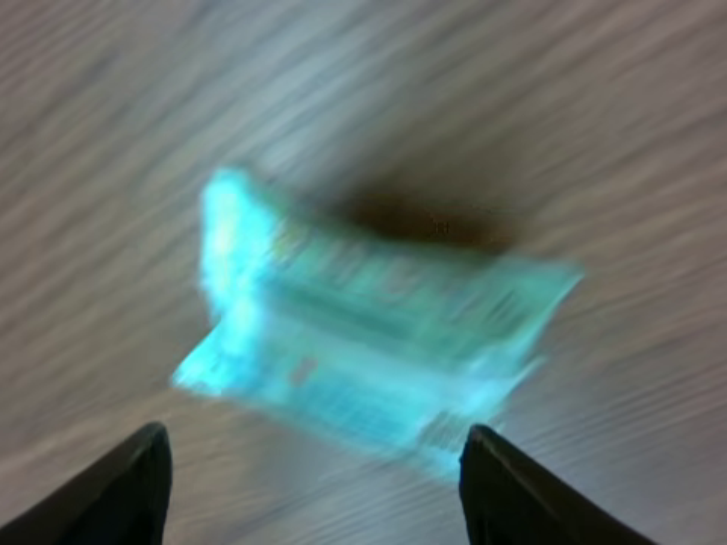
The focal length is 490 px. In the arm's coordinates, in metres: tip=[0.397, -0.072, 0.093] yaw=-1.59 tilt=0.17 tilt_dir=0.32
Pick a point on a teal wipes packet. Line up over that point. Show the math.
Teal wipes packet: pixel (370, 341)
Going straight down, the gripper lands at: (327, 307)
Offset right in the image: about 0.015 m
Offset up in the image: about -0.010 m
Image right, in the arm's axes = (cos(yaw), sin(yaw)) = (cos(-1.59), sin(-1.59)) = (-0.019, -1.000)
Image up, in the arm's axes = (-sin(yaw), cos(yaw)) = (1.000, -0.019)
Move = offset right * image right + offset up * image up = 0.015 * (-0.019, -1.000) + (-0.010) * (1.000, -0.019) = (-0.010, -0.015) m
Goal = tip + move = (0.397, -0.072) + (-0.010, -0.015) = (0.387, -0.087) m
Distance to move = sqrt((-0.010)^2 + (-0.015)^2) = 0.018 m
Lined up to begin with (within 0.02 m)? 0.018 < 0.02, so yes
